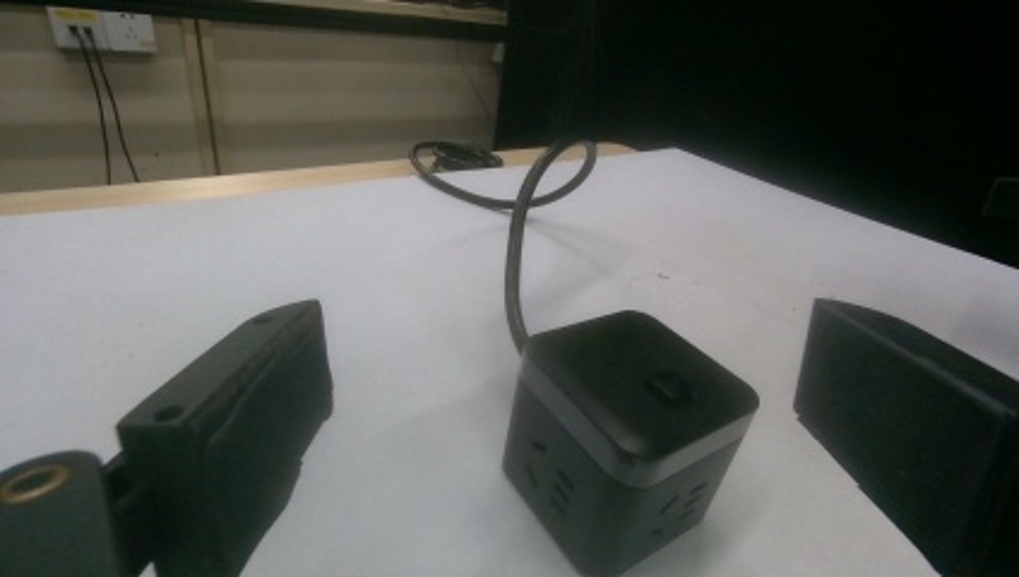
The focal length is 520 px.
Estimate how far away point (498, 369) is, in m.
0.247
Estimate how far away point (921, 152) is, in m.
0.651
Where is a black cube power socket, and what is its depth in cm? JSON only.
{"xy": [630, 417], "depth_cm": 14.5}
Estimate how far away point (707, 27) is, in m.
0.941
